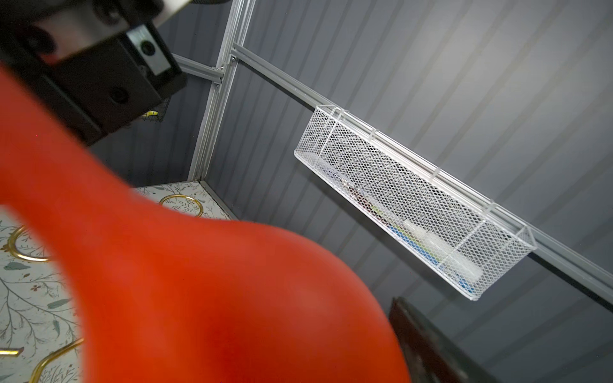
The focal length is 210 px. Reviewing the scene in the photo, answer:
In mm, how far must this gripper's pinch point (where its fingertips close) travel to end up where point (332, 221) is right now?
496

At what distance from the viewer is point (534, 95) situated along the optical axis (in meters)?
0.34

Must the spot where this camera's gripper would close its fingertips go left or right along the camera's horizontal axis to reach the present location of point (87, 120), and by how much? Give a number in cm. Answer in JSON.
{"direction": "left", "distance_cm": 8.3}

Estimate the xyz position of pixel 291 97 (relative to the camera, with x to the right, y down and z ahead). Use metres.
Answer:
(-0.009, -0.235, 0.604)

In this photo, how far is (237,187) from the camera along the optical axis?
0.79m

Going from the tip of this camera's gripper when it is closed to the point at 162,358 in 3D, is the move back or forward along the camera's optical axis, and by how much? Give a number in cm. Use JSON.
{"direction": "back", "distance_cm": 5.6}

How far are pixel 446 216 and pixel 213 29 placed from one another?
2.431ft

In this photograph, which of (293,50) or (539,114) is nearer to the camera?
(539,114)

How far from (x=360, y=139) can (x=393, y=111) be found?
0.14 meters

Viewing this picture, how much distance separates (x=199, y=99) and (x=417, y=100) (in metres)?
0.65

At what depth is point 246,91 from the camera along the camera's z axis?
0.70 m

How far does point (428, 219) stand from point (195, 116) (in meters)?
0.74

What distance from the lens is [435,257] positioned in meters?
0.34

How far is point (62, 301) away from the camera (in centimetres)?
38.8

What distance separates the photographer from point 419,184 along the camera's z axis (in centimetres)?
36.6

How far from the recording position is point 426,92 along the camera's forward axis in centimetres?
42.1

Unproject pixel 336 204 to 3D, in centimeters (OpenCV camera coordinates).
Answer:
(10.9, 4.4, 56.6)

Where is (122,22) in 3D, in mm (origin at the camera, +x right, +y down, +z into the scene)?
(-62, -55, 77)

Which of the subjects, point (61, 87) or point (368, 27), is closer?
point (61, 87)

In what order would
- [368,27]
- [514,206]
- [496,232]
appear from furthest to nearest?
1. [368,27]
2. [514,206]
3. [496,232]

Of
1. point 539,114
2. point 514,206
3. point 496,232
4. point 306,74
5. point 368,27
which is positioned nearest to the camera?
point 496,232

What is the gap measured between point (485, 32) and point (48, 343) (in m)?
0.86

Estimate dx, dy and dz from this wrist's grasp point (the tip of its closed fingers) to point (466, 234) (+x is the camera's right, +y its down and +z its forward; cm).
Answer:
(24.8, 1.4, 21.4)

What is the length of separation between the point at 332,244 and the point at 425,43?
46.9 centimetres

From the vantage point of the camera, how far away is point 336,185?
1.377 feet

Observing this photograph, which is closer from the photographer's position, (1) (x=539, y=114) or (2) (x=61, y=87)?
(2) (x=61, y=87)

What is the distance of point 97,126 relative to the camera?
9.3cm
